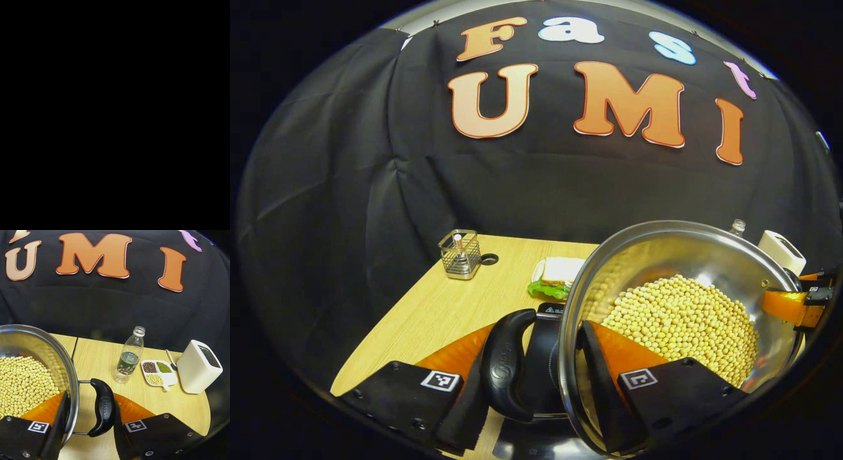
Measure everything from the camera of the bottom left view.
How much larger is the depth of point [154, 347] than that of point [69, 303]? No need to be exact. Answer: 197 mm behind.
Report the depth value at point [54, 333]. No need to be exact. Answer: It's about 562 mm away.
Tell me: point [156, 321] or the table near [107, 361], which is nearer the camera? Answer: The table near [107, 361] sits closer.
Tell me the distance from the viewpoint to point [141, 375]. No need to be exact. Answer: Around 433 mm.
